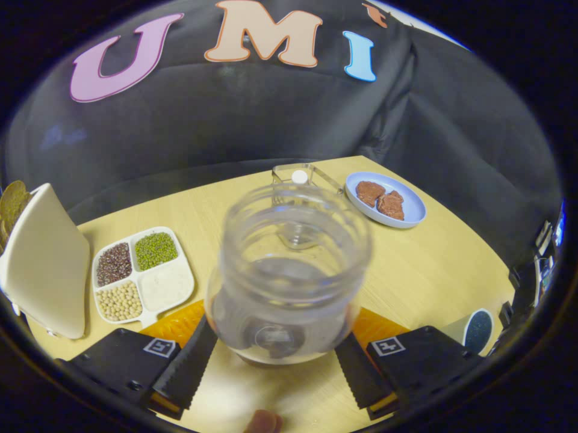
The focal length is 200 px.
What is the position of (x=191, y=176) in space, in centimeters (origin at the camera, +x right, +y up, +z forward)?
(-25.5, 12.4, 46.8)

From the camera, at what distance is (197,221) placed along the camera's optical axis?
0.938 feet

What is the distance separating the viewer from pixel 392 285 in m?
0.241

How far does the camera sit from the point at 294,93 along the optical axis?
457mm

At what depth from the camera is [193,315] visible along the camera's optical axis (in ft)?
0.334

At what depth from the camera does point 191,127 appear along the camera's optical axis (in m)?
0.386

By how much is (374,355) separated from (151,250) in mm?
276

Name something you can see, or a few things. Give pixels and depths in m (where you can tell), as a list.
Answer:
- clear bottle (289, 276)
- orange coaster (178, 322): 0.090 m
- clear cup (301, 205)

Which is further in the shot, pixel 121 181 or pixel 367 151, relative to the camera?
pixel 367 151

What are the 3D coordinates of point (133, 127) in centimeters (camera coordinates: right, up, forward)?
(-34.7, 24.2, 29.8)

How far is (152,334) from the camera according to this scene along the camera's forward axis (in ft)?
0.227

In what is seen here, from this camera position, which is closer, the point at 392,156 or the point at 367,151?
the point at 367,151

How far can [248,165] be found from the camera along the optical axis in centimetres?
54.1

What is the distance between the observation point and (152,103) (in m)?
0.287

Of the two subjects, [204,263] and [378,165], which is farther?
[378,165]

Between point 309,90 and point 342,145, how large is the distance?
0.901ft

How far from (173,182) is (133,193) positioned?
0.121 meters

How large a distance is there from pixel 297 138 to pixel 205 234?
0.457 meters
